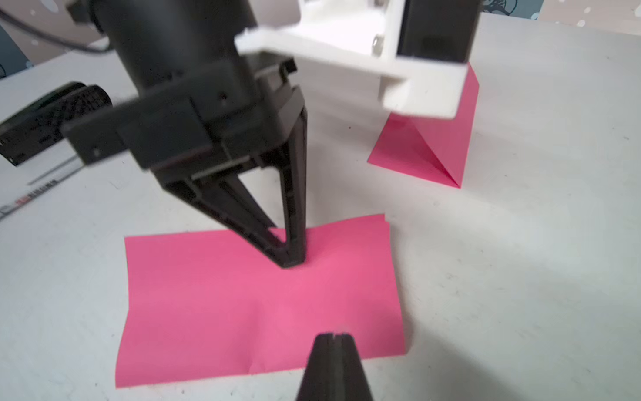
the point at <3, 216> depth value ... 251mm
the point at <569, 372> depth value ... 144mm
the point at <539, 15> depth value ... 413mm
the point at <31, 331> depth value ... 190mm
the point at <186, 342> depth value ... 166mm
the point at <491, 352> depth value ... 153mm
